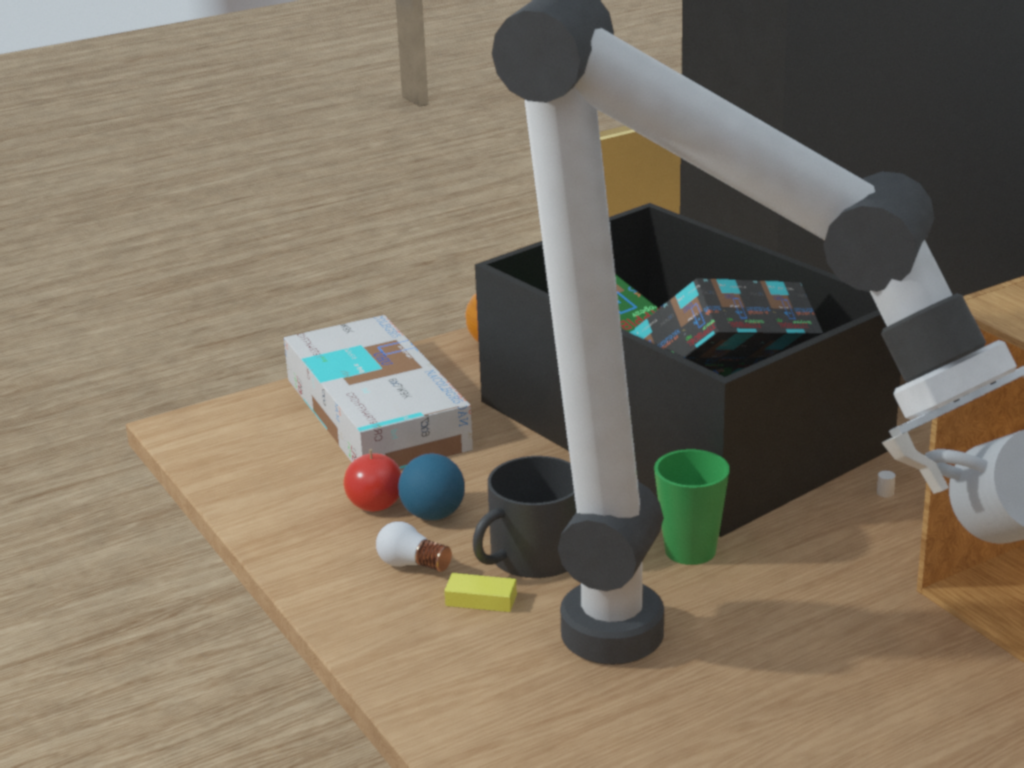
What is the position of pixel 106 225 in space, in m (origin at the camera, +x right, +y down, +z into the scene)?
(-1.047, -0.409, 4.413)

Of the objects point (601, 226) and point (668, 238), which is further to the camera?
point (668, 238)

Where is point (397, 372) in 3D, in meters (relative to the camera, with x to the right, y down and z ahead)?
(-0.126, -0.013, 1.884)

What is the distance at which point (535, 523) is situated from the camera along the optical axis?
159.0 centimetres

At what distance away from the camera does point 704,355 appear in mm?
1711

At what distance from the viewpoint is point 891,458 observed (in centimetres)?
179.3

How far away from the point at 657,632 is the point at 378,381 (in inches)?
20.00

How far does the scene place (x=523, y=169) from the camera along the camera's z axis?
4.670 meters

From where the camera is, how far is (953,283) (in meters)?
2.055

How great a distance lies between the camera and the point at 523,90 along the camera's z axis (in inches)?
50.48

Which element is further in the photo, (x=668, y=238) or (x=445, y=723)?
(x=668, y=238)

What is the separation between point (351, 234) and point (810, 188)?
3.080 metres

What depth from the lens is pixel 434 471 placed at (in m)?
1.680

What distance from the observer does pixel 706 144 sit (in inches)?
50.77

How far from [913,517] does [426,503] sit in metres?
0.482

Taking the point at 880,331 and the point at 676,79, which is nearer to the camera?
the point at 676,79

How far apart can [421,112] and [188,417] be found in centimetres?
331.6
